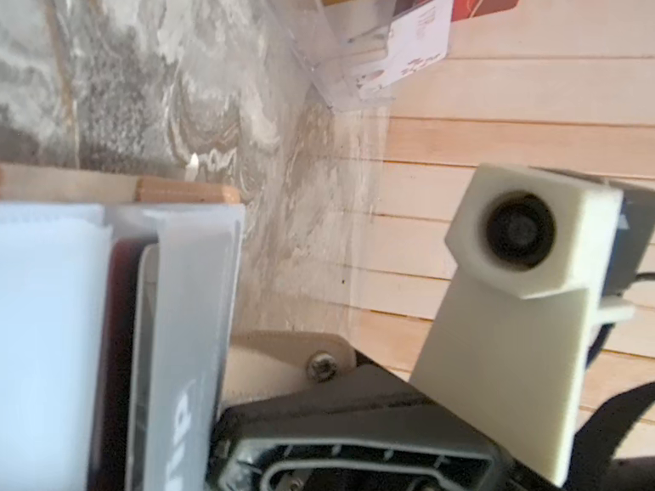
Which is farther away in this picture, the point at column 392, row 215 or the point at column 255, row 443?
The point at column 392, row 215 is further away.
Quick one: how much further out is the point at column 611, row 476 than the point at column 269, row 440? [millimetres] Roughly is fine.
Around 108mm, I think.
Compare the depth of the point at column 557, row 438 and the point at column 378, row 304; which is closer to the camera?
The point at column 557, row 438 is nearer.
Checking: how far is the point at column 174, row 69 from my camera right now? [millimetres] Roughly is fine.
Maybe 121mm.
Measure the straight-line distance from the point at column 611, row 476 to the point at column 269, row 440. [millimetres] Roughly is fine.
Just about 156mm.
